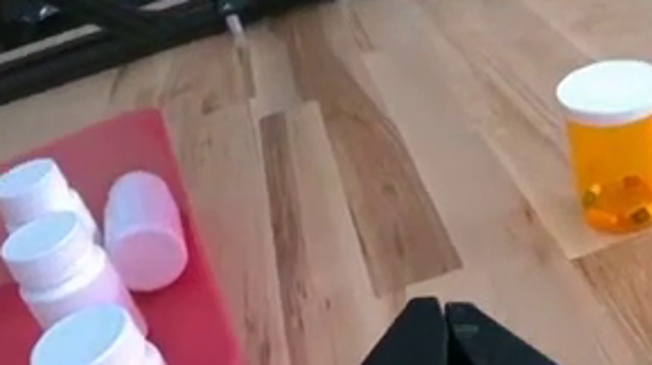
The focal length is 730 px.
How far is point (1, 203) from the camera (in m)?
0.362
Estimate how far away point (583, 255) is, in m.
0.324
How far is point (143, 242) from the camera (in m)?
0.364
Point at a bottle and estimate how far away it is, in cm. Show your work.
Location: (62, 269)
Opposite edges: (29, 310), (108, 262)
Span in pixels = sqrt((108 - 29)^2 + (310 - 262)^2) = 92 px
Actual span ≈ 3.8 cm
Distance from the camera = focal length * actual span / span in pixels = 730 * 3.8 / 92 = 30.2 cm
